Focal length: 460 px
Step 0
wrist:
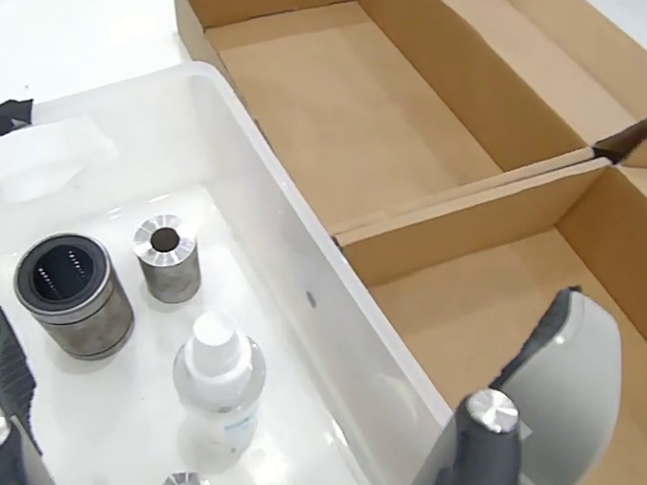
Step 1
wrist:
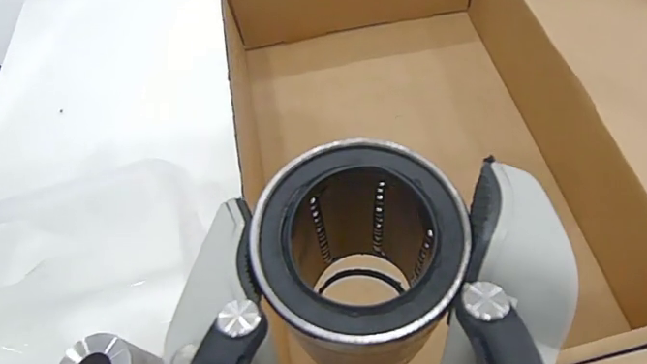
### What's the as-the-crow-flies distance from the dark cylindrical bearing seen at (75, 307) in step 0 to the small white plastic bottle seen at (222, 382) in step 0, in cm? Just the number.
10.4

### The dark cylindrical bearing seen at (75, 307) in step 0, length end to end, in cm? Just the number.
7.8

